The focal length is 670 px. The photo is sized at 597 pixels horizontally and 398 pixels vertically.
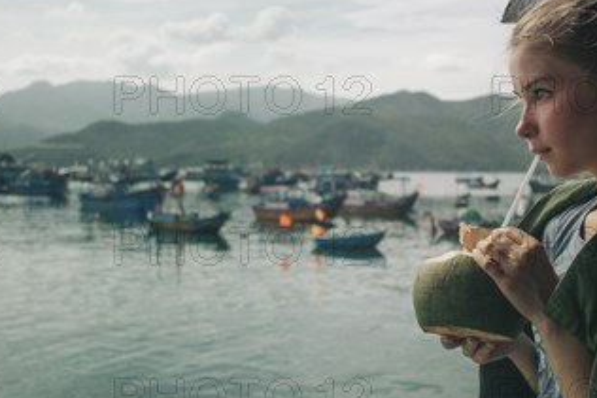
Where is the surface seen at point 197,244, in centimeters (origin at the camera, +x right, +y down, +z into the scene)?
(-654, 287, 4401)

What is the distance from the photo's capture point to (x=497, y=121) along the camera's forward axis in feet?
7.11

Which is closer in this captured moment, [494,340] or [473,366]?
[494,340]

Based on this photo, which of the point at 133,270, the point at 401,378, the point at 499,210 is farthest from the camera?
the point at 499,210

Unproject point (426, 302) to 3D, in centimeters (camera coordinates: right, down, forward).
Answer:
(33, 26, 175)

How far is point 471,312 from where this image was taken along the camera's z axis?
5.46 feet

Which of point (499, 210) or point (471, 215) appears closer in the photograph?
point (471, 215)

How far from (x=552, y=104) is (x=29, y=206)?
77333 mm

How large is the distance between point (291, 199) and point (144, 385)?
3900cm

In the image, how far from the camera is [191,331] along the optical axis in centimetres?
2280

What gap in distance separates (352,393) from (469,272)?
51.5 feet

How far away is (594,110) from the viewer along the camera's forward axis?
4.96ft

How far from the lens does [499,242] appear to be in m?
1.55

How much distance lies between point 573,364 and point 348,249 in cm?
3792

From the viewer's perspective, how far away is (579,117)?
59.7 inches

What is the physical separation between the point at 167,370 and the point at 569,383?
17928 millimetres

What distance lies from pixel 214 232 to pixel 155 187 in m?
24.5

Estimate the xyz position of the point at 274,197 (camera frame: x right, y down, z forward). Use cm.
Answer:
(-245, -28, 7013)

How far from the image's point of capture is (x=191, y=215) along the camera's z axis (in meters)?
47.1

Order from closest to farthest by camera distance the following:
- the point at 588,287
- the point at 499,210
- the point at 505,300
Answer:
the point at 588,287 < the point at 505,300 < the point at 499,210

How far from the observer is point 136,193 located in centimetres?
6534

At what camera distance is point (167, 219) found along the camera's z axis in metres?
46.0

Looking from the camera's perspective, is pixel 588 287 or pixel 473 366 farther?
pixel 473 366
